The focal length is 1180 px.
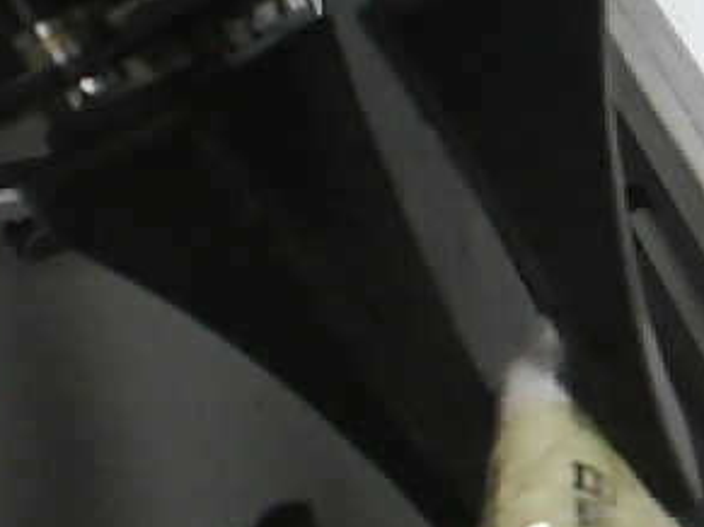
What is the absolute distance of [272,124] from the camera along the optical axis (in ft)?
0.365

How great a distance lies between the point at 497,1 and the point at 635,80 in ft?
0.898

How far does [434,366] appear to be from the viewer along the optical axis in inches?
4.96

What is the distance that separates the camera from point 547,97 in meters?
0.109

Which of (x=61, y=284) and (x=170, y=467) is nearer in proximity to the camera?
(x=170, y=467)

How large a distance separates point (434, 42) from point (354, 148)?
0.95 inches

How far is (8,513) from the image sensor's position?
119.9 centimetres

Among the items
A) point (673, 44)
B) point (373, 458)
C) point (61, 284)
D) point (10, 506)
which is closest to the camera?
point (373, 458)

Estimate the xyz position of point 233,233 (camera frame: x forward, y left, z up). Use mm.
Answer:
(119, 11, 3)

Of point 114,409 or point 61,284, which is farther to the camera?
point 61,284

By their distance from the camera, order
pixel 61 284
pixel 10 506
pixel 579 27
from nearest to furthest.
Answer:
pixel 579 27, pixel 10 506, pixel 61 284

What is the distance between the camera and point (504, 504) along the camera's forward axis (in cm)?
11.3

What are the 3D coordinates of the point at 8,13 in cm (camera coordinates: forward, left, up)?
(11.4, 3.1, 2.3)

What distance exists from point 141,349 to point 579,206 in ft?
3.999

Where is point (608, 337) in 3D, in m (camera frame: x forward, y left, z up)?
(0.121, -0.027, -0.008)

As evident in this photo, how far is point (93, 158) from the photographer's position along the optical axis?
4.48 inches

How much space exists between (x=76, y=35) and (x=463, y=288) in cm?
5.3

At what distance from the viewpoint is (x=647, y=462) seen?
0.413 ft

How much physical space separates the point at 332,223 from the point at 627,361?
1.34 inches

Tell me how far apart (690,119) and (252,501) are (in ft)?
3.044

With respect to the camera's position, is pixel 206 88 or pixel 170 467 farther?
pixel 170 467

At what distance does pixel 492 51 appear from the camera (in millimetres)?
107

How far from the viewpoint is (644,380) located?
12.3 centimetres
